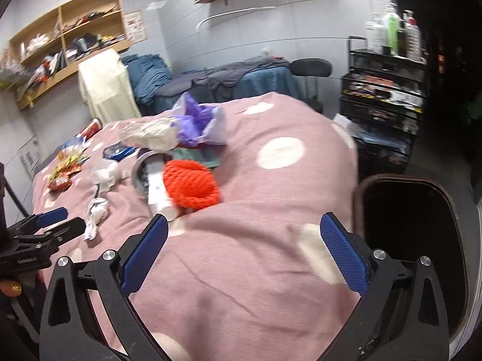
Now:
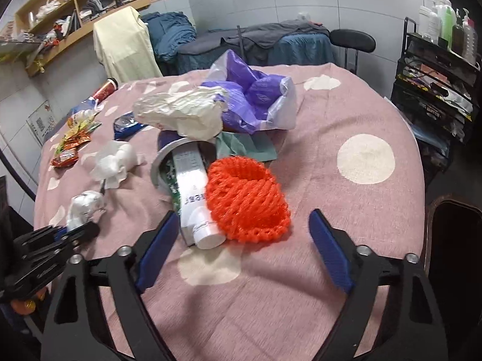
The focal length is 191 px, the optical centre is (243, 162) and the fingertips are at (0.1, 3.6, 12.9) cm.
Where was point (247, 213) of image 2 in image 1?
[188, 189]
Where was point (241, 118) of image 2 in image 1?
[189, 137]
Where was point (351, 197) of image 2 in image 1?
[263, 178]
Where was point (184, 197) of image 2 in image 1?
[152, 187]
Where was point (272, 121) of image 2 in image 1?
[206, 135]
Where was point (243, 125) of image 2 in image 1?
[190, 141]
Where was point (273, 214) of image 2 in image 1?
[205, 189]
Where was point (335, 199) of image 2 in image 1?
[252, 182]
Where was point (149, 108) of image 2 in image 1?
[131, 133]
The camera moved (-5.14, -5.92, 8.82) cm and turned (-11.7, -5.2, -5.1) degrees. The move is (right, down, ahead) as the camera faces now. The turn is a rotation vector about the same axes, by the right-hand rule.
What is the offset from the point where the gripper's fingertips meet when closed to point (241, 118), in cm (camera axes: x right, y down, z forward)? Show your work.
In image 1: (189, 137)
Lens distortion: too large to triangulate
Depth ≈ 19.3 cm
Right of the camera ≈ -0.2 cm
Down from the camera ≈ -4.6 cm
Offset = (right, down, depth) - fingertips = (-0.2, -4.6, 19.3) - (0.1, 3.6, 12.9) = (-0.3, -8.2, 6.4) cm
Is that point where the fingertips would close? no
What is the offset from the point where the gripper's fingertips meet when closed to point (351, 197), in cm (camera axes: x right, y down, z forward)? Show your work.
In image 1: (263, 178)
Lens distortion: too large to triangulate
Depth ≈ 15.5 cm
Right of the camera ≈ 10.0 cm
Down from the camera ≈ 3.2 cm
Offset = (right, down, depth) - fingertips = (10.0, 3.2, 15.5) - (0.1, 3.6, 12.9) = (9.9, -0.4, 2.6) cm
Is that point where the fingertips would close? no
